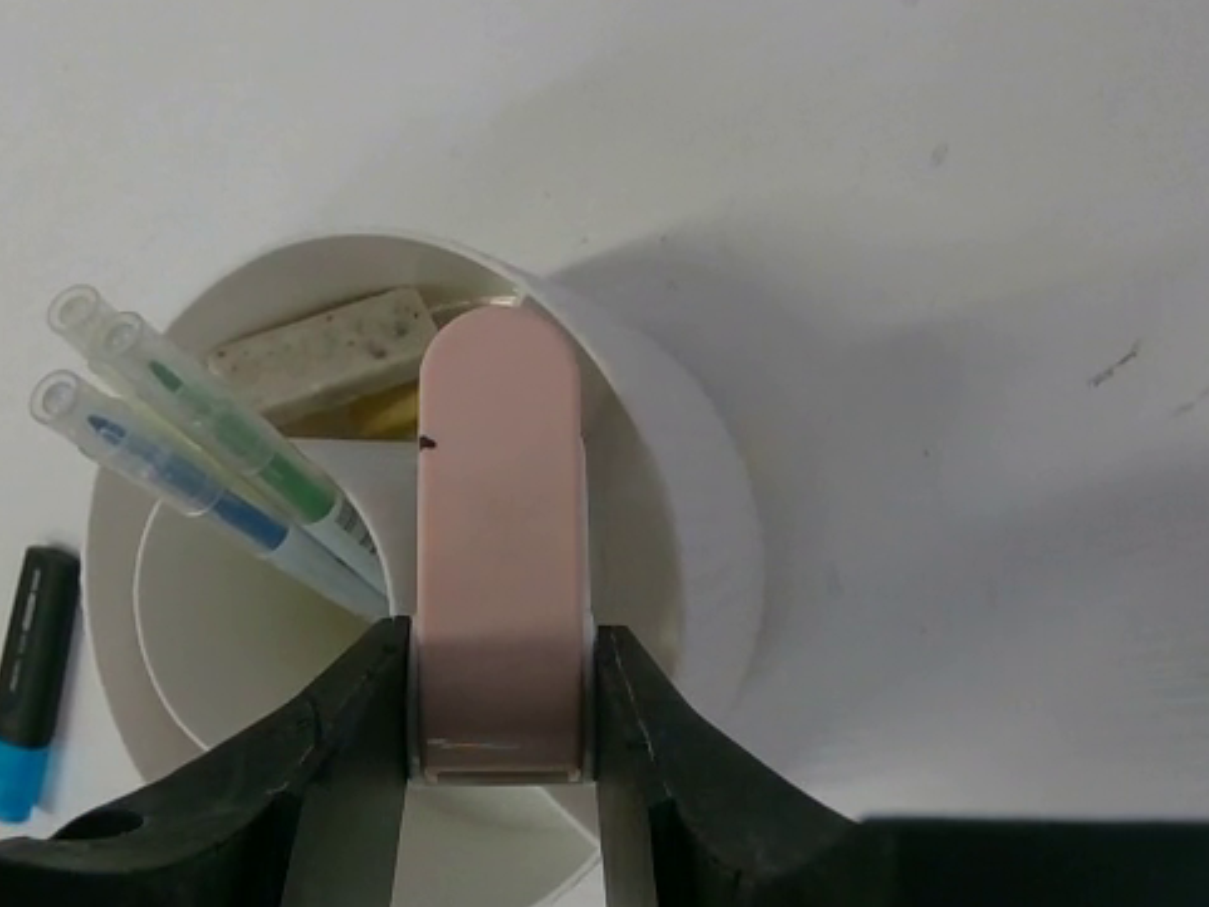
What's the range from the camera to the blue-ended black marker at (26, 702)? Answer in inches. 14.3 inches
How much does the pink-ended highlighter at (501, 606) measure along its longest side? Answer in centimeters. 6.3 centimeters
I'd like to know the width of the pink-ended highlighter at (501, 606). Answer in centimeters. 2.2 centimeters
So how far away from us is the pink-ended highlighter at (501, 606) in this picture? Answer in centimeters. 13.1 centimeters
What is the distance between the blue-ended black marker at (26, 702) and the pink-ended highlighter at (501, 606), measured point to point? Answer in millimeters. 302 millimeters
